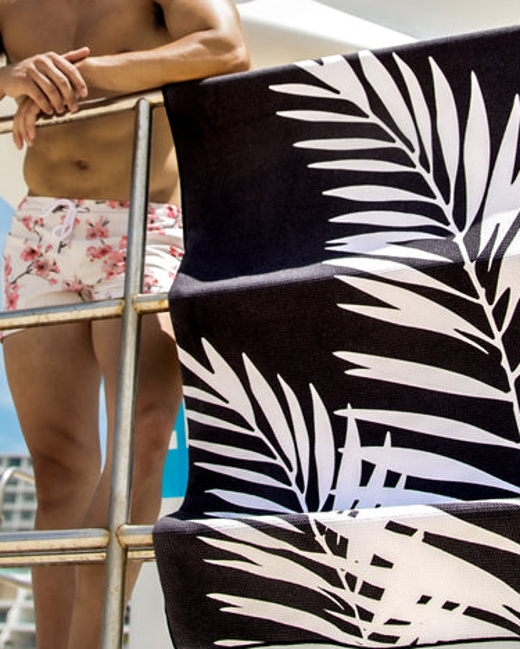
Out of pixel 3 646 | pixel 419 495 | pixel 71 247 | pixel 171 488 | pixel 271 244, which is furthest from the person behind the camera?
pixel 3 646

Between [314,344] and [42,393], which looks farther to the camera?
[42,393]

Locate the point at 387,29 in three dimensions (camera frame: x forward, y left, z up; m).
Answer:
(2.44, -0.32, 0.73)

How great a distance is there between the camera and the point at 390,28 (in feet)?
8.00

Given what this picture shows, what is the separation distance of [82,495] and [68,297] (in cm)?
36

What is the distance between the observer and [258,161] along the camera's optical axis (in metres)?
1.56

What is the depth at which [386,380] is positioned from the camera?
1327mm

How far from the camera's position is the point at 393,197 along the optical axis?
1.42 m

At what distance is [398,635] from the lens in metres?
1.24

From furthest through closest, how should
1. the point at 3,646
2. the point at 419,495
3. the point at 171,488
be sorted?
the point at 3,646 > the point at 171,488 > the point at 419,495

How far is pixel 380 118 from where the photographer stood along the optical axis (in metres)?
1.47

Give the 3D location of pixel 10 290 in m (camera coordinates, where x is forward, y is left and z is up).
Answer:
(1.85, 0.46, 0.06)

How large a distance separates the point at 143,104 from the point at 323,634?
2.83 ft

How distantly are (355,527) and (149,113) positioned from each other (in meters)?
0.77

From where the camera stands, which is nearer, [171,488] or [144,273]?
[144,273]

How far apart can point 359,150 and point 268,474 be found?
1.62 ft

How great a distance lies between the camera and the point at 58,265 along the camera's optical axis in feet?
5.91

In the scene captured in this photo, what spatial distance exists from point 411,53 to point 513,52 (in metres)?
0.15

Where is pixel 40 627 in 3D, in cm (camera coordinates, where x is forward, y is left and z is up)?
(178, 38, -53)

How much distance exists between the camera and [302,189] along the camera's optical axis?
1504 mm

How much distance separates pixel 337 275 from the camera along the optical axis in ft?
4.48

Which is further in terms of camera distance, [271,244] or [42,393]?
[42,393]

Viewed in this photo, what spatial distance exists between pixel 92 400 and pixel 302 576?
0.75 m
